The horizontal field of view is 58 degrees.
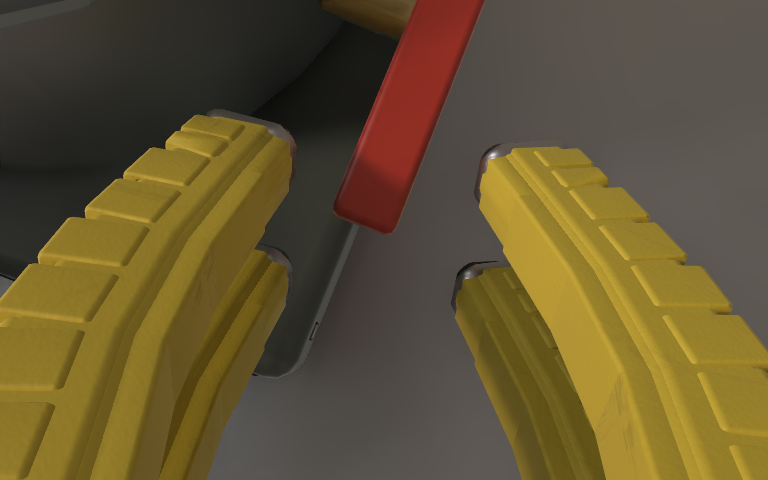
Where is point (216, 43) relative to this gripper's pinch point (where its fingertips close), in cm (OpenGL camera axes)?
(-3.7, 4.3, -1.0)

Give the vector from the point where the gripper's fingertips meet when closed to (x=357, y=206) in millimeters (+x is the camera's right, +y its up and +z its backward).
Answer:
(-4, 5, 7)

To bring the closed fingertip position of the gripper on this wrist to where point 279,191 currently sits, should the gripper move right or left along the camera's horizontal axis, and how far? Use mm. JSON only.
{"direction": "left", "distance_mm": 19}

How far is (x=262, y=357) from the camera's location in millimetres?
197

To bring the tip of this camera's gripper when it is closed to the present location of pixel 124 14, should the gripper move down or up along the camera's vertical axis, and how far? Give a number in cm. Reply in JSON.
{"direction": "up", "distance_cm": 4.1}

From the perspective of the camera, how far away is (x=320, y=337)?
27.8 centimetres

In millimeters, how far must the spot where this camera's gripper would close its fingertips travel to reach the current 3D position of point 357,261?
138

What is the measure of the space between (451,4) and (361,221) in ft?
0.168

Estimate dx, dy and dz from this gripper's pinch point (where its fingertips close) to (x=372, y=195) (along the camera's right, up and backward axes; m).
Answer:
(-0.001, 0.007, 0.007)

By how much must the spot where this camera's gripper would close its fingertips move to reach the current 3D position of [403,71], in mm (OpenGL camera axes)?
(5, 34, 2)

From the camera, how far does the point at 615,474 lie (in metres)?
0.086

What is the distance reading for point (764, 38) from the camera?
31.4cm

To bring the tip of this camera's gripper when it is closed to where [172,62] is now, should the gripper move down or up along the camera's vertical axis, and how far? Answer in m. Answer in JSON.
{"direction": "up", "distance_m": 0.038}

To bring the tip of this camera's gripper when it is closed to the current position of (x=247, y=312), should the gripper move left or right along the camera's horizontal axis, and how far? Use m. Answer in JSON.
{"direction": "left", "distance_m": 0.026}

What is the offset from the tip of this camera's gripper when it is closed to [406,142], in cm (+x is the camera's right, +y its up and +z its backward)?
(0.6, 1.8, 0.4)

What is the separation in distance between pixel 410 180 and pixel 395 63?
25 mm

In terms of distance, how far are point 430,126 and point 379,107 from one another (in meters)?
0.011

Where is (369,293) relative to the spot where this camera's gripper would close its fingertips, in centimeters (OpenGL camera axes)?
(-0.5, -2.4, -13.5)

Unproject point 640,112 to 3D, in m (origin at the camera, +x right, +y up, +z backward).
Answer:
(0.113, 0.056, -0.304)

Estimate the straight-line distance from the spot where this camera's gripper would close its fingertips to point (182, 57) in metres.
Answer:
0.060
